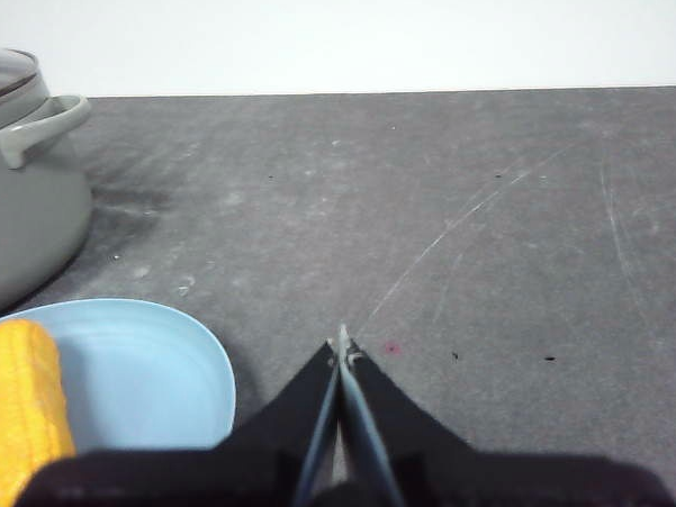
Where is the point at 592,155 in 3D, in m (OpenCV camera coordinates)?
(0.254, -0.098, 0.508)

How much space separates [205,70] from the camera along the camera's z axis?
29.48 inches

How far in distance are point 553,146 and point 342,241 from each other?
277 millimetres

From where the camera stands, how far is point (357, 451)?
98 mm

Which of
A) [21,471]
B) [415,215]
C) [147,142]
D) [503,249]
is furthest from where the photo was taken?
[147,142]

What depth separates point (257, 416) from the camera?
0.290ft

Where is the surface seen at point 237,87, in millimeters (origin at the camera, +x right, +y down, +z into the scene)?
(-149, -248, 757)

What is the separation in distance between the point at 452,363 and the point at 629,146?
372 mm

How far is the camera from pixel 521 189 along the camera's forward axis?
457 millimetres

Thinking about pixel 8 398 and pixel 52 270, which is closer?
pixel 8 398

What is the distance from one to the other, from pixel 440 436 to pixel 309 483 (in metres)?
0.023

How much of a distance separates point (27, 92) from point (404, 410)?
0.344 meters

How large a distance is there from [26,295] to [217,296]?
0.128 metres

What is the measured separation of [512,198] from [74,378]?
35.9cm

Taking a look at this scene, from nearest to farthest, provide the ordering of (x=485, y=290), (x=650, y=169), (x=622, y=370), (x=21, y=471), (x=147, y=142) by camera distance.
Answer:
(x=21, y=471), (x=622, y=370), (x=485, y=290), (x=650, y=169), (x=147, y=142)

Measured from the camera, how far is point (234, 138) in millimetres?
607

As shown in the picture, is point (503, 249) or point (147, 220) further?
point (147, 220)

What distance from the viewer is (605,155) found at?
19.94 inches

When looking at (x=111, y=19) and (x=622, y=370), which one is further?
(x=111, y=19)

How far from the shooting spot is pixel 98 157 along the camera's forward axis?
0.577 m

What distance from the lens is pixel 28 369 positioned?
250 millimetres

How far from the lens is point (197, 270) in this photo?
0.382 meters

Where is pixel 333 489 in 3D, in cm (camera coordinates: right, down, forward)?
(-0.1, 4.3, 9.2)
